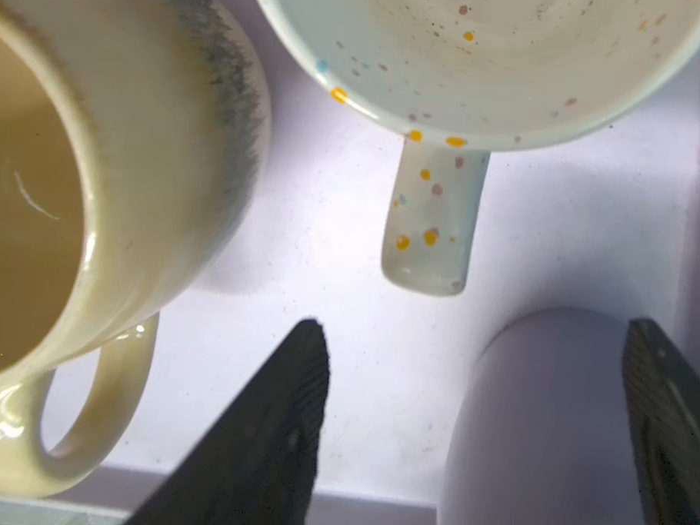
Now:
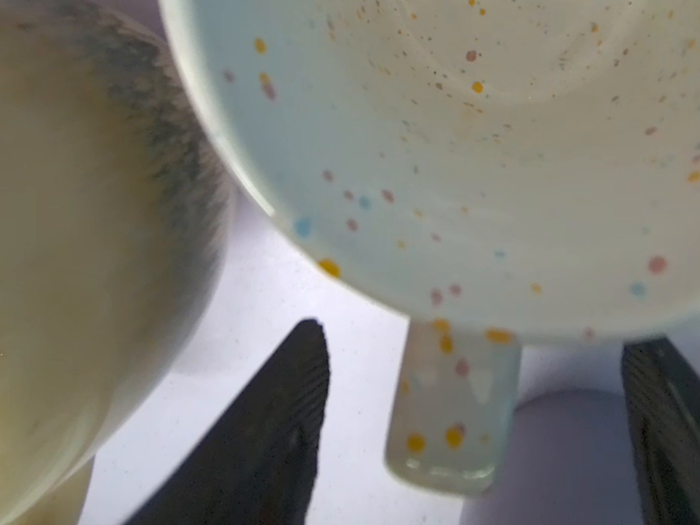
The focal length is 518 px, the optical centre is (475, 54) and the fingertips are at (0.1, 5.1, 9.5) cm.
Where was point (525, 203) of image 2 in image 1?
[489, 87]
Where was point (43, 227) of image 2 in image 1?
[138, 100]
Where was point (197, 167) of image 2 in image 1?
[242, 85]
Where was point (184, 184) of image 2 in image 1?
[233, 94]
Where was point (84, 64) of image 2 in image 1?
out of view
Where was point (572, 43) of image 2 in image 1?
out of view
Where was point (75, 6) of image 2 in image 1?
out of view
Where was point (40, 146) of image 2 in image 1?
[134, 46]
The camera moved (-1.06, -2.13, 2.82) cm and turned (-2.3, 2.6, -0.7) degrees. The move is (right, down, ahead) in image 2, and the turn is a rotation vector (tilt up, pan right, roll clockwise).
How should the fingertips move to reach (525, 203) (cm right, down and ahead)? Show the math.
Same point in image 1: (489, 87)
Lens distortion: small
Without the rotation = (489, 87) rotated by (2.3, -2.6, 0.7) degrees = (465, 66)
Disparity in y = 66 - 203 = -137 px
Pixels from centre = 66 - 54 = 12 px
Depth = (focal length * move down - pixels from centre * move ahead) / disparity = (518 * (-2.13) - 12 * 2.82) / (-137) = (-1103.34 - 33.84) / (-137) = -1137.18 / (-137) = 8.3 cm
Right of the camera ~ 0.8 cm
Down from the camera ~ 2.2 cm
Offset = (right, down, depth) - fingertips = (0.8, 2.2, 8.3) - (0.1, 5.1, 9.5) = (0.7, -2.9, -1.2) cm
Would the fingertips close on that exact spot? no
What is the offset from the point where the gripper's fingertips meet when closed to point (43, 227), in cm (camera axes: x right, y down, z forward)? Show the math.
Same point in image 1: (138, 100)
Lens distortion: small
Without the rotation = (138, 100) rotated by (2.3, -2.6, 0.7) degrees = (104, 76)
Disparity in y = 76 - 227 = -151 px
Pixels from centre = 76 - 54 = 22 px
Depth = (focal length * move down - pixels from centre * move ahead) / disparity = (518 * (-2.13) - 22 * 2.82) / (-151) = (-1103.34 - 62.04) / (-151) = -1165.38 / (-151) = 7.7 cm
Right of the camera ~ -6.4 cm
Down from the camera ~ 2.4 cm
Offset = (right, down, depth) - fingertips = (-6.4, 2.4, 7.7) - (0.1, 5.1, 9.5) = (-6.5, -2.7, -1.8) cm
Would the fingertips close on that exact spot? no
